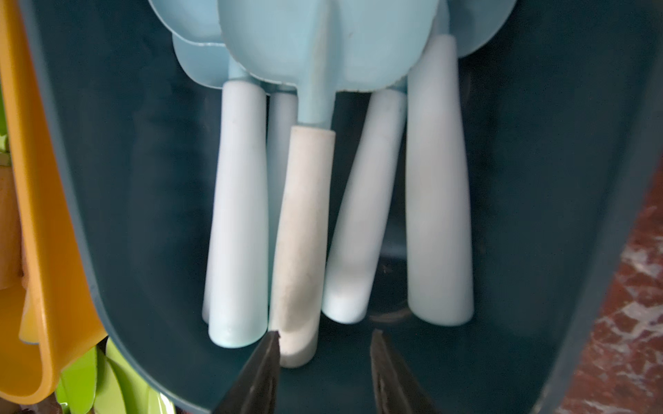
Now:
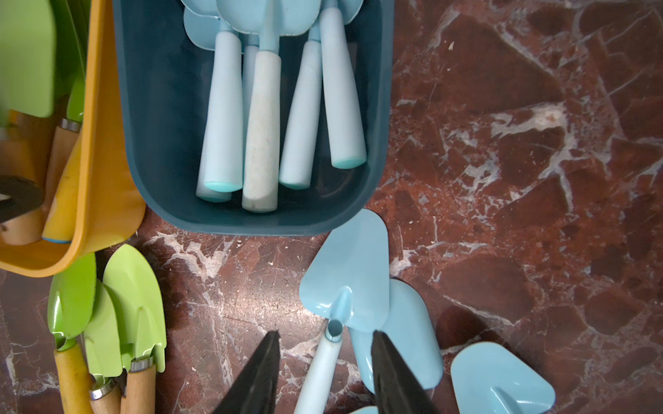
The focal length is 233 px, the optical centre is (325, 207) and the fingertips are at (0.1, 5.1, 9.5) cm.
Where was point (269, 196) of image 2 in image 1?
[307, 347]
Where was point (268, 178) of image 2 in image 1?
[307, 326]
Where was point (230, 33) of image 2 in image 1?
[246, 84]
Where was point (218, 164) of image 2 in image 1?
[227, 314]
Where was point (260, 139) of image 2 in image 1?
[296, 275]
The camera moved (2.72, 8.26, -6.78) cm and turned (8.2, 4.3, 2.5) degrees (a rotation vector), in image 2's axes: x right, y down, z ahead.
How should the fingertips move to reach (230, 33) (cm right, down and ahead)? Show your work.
Same point in image 1: (246, 84)
Lens distortion: small, but non-square pixels can throw off triangulation
Depth by eye ≈ 16.6 cm
Right of the camera ≈ -6.8 cm
Down from the camera ≈ -11.6 cm
Offset = (right, down, depth) − fingertips = (-6.8, -11.6, 16.6) − (0.1, 5.1, 9.5) = (-6.9, -16.7, 7.1) cm
Would closing now pinch that exact spot? no
